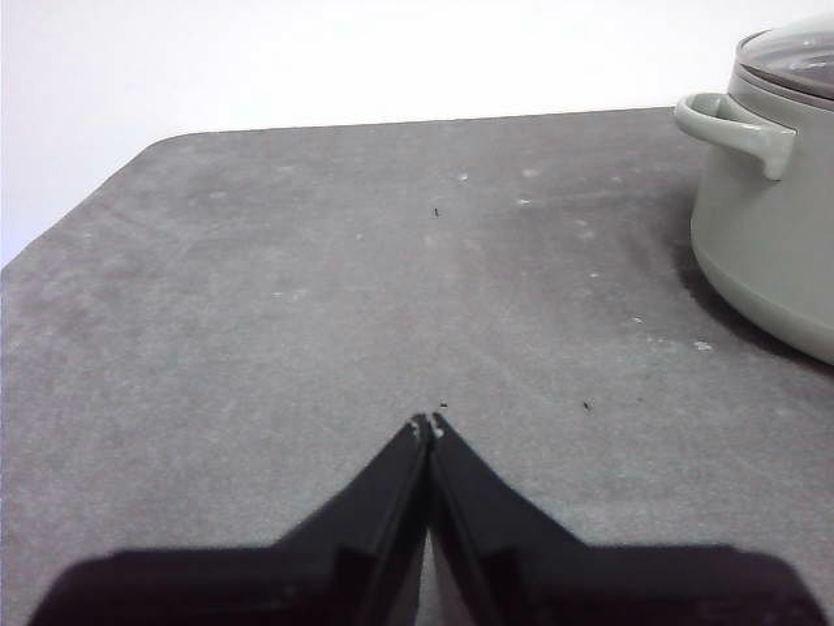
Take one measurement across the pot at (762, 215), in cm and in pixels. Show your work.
Actual size ~ 17.7 cm
Opposite edges: (753, 35), (753, 321)
Size in pixels = 321 - 35 = 286 px
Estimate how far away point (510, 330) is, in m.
0.366
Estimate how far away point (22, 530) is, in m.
0.266
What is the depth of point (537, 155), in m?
0.611
